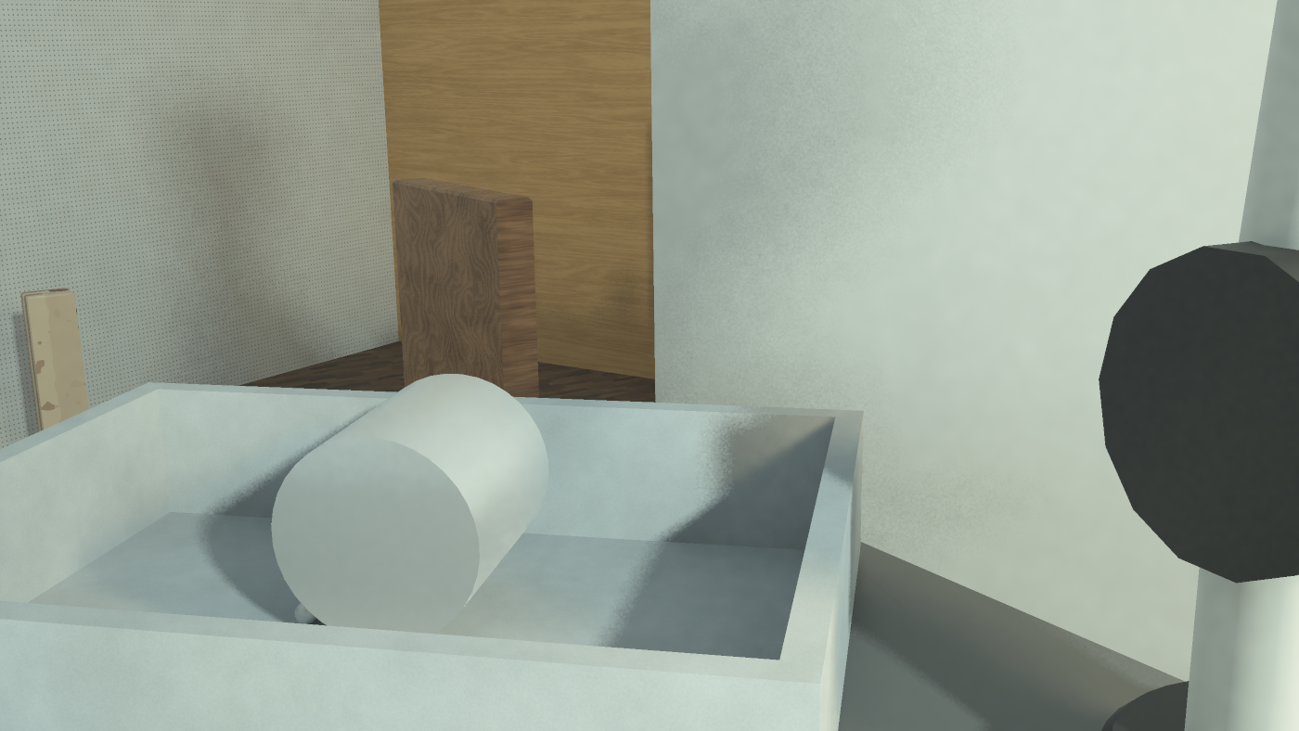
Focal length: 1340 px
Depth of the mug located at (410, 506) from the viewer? 53.9 centimetres
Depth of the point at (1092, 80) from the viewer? 65.6 centimetres
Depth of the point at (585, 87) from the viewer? 439.6 centimetres
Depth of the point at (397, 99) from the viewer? 485.2 centimetres
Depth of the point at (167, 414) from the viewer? 74.5 centimetres
